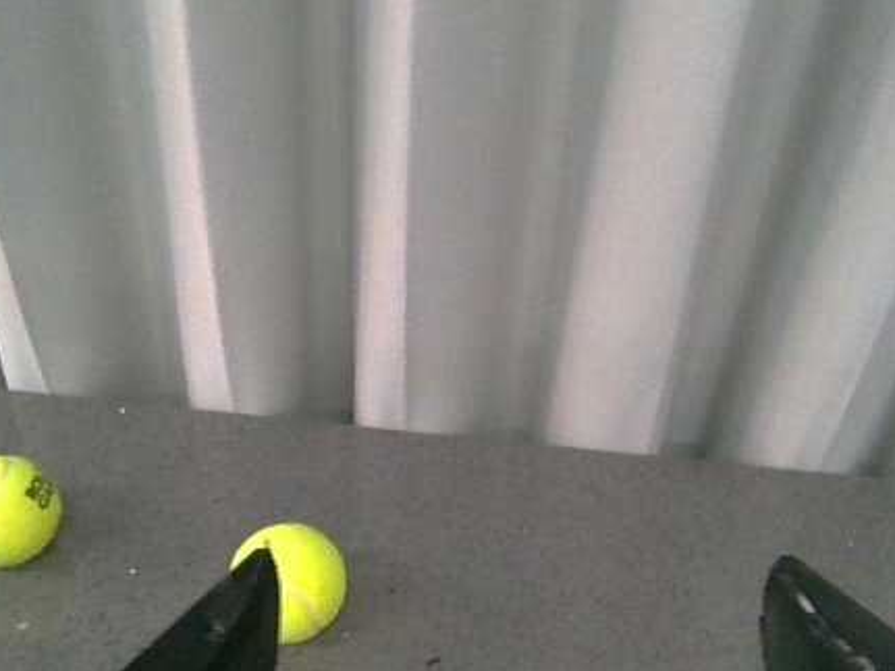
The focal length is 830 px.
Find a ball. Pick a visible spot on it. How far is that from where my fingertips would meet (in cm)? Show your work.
Where the fingertips would meet: at (506, 576), depth ~ 10.0 cm
Ball: at (308, 561), depth ~ 46.3 cm
Forward = object depth - fingertip depth = 46.3 - 10.0 = 36.3 cm
Right of the fingertips ~ -8.2 cm
Down from the fingertips ~ 7.4 cm
Total distance = sqrt(forward**2 + right**2 + down**2) = sqrt(36.3**2 + (-8.2)**2 + 7.4**2) = 37.9 cm
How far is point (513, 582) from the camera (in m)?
0.54
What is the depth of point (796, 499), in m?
0.64
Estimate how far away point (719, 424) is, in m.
0.69
